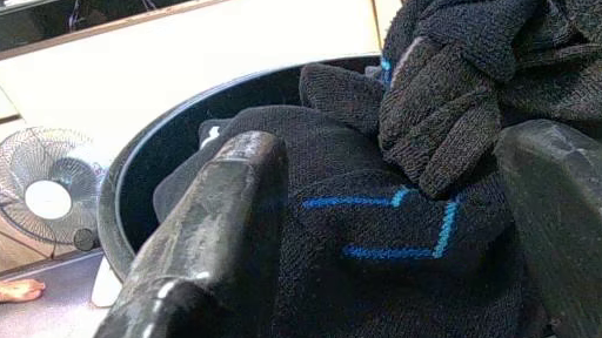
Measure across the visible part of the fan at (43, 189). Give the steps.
Real span ≈ 23.1 cm
Edges: (36, 238), (54, 129)
Apparent span = √((54 - 36)² + (238 - 129)²) = 110 px
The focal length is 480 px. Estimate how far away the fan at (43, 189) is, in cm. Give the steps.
Distance from the camera = focal length · real span / apparent span = 480 · 23.1 / 110 = 100.8 cm
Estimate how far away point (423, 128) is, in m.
0.14
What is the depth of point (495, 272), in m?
0.14
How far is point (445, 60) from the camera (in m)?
0.14
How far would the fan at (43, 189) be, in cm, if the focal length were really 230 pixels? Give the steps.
Distance from the camera = focal length · real span / apparent span = 230 · 23.1 / 110 = 48.3 cm
